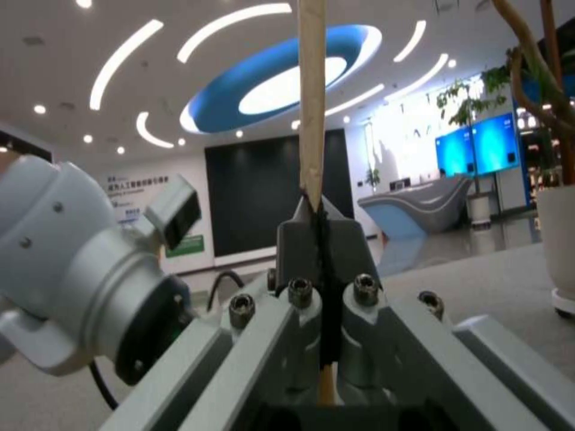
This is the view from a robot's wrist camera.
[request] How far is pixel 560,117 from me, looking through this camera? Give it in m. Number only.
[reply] 1.32
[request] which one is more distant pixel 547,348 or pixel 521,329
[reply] pixel 521,329
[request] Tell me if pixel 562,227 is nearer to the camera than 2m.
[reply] yes
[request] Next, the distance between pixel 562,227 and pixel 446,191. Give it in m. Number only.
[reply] 5.27
